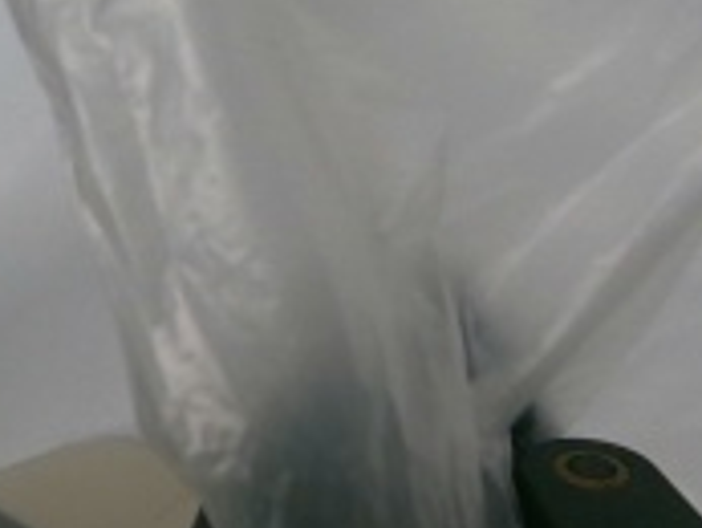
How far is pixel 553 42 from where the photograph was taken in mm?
190

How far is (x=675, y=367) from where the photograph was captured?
0.19 metres

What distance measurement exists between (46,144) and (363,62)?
0.261 feet

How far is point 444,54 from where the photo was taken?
0.19m

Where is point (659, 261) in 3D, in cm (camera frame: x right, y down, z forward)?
(6.5, 0.0, 18.7)

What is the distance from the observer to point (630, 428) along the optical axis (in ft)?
0.63

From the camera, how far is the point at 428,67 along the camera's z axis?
19.2 centimetres

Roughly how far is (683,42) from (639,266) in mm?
47

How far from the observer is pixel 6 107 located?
0.21 metres

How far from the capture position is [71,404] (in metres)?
0.21

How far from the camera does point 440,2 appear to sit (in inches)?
7.55

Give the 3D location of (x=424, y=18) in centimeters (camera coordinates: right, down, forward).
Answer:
(1.5, -5.2, 19.2)

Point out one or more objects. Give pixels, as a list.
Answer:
- film [359, 245]
